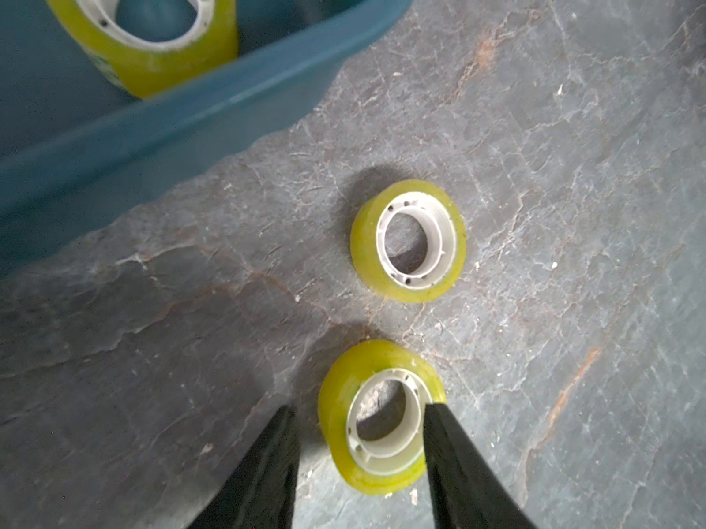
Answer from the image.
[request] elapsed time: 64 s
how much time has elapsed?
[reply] 64 s have elapsed.
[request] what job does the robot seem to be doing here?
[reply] It looks like it's picking up tape rolls, probably to put them in the bin.
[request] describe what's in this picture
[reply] Two yellow-green tape rolls with white cores sit on a cracked grey stone-like surface between or near dark gripper fingers, with a third roll in a blue bin at the top left.
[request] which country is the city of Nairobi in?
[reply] Kenya
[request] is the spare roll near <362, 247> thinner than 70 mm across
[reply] yes
